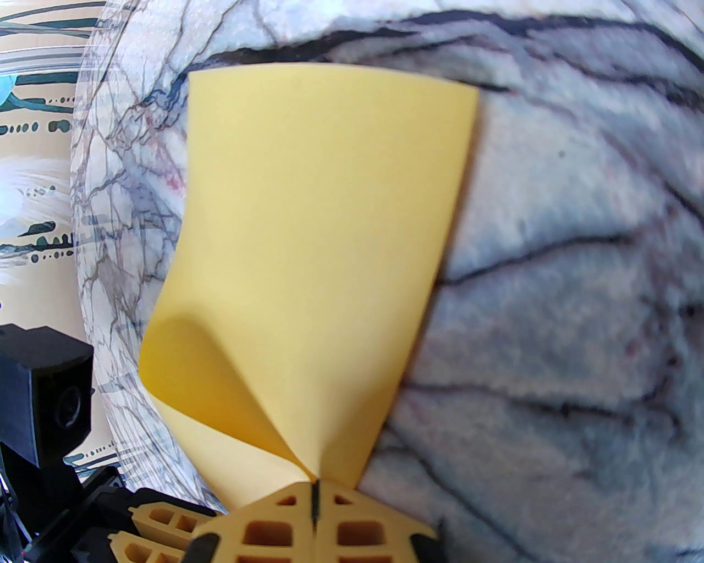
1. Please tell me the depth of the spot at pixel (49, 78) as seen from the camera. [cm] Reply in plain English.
Roughly 39.8 cm from the viewpoint.
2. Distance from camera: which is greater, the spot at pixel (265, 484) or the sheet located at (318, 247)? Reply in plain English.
The spot at pixel (265, 484) is further away.
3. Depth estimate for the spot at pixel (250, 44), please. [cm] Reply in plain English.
8.6 cm from the camera.
